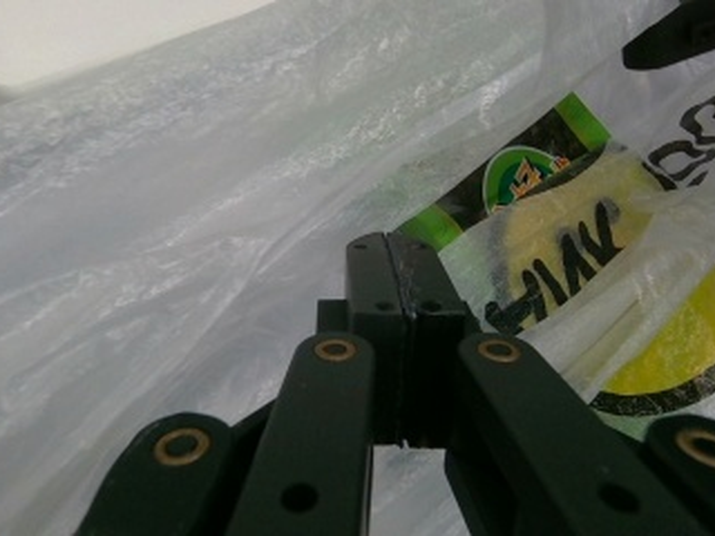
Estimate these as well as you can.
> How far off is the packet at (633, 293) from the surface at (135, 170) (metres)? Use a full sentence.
Measured point to point, the surface at (135, 170) and the packet at (633, 293) are 0.135 m apart.
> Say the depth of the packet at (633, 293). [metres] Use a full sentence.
The depth of the packet at (633, 293) is 0.136 m.
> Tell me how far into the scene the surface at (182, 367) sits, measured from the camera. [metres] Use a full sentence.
The camera sees the surface at (182, 367) at a depth of 0.104 m.
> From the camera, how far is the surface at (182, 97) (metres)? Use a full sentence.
The surface at (182, 97) lies at roughly 0.128 m from the camera.
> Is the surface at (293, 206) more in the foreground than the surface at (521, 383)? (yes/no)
No.
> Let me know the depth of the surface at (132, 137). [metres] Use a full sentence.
The depth of the surface at (132, 137) is 0.118 m.
